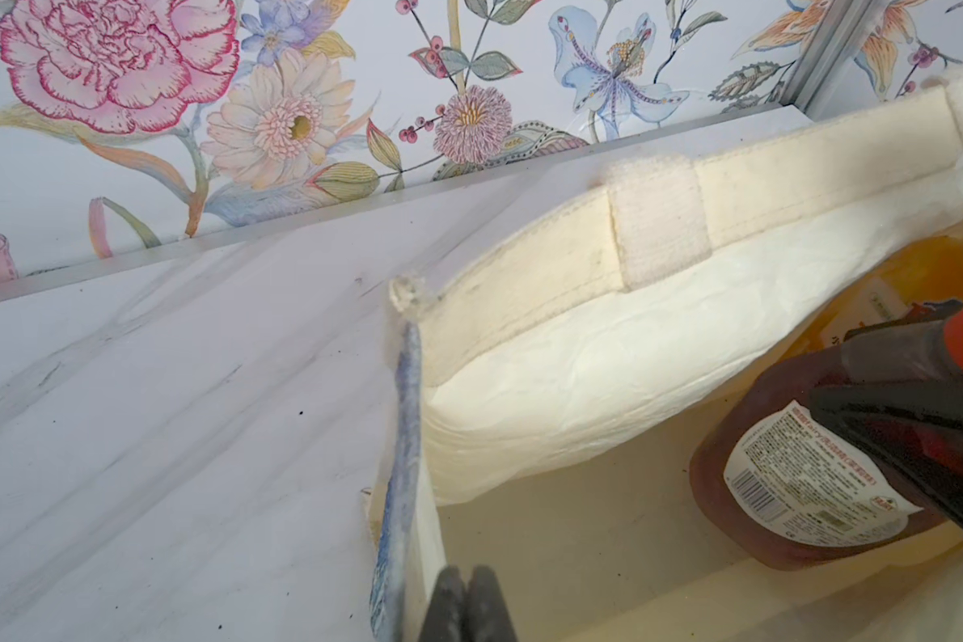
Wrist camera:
State the distance between the gripper fingertips and the dark red bottle. Use cm. Reply in plain English. 23.4 cm in a straight line.
